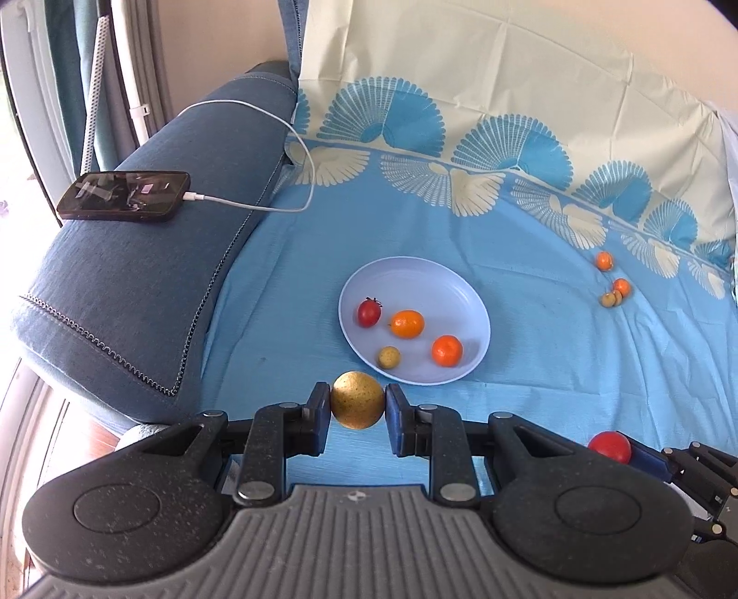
Operator: Is the blue cloth at column 649, row 369 closest to the right or left edge of the photo?
A. left B. right
Robot: B
Operator: Suppose the frame gets spun around a half turn. Would the small yellow-brown fruit at column 388, row 358 then be to the left or right of the phone?
A. right B. left
Robot: B
Operator: A time-of-flight sensor at the camera times light round trips. Which gives the longer round trip: the phone or the speckled tan fruit at column 357, row 396?
A. the phone B. the speckled tan fruit
Robot: A
Operator: If you crop this photo a little at a time from the bottom edge, which of the phone or the speckled tan fruit at column 357, row 396 gets cut off first?
A. the speckled tan fruit B. the phone
Robot: A
Operator: Which side of the image has the phone in it, left or right?
A. left B. right
Robot: A
